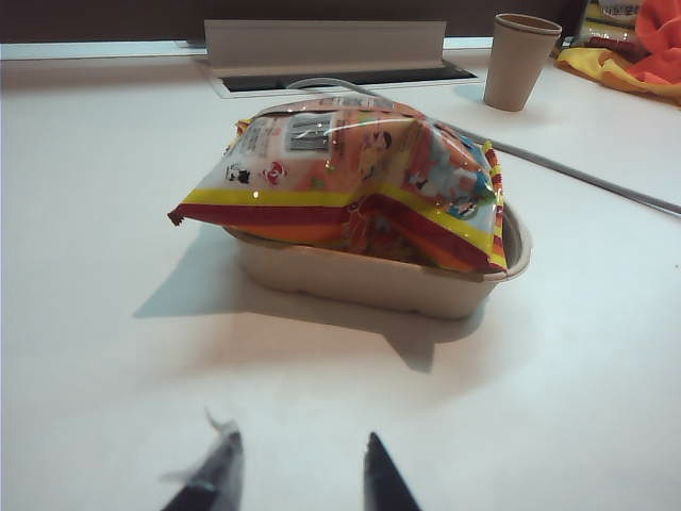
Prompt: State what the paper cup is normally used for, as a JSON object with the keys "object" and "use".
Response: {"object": "paper cup", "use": "holding drinks"}

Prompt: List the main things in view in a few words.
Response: Snack bag, tray, cup, cable, colourful cloth, gripper

Prompt: How far does the camera sit from the bag at (351, 176)? Report lengths in millimeters. Number only.
Response: 243

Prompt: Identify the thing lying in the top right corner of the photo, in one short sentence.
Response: It is a crumpled orange-red and yellow cloth, with part of a package behind it.

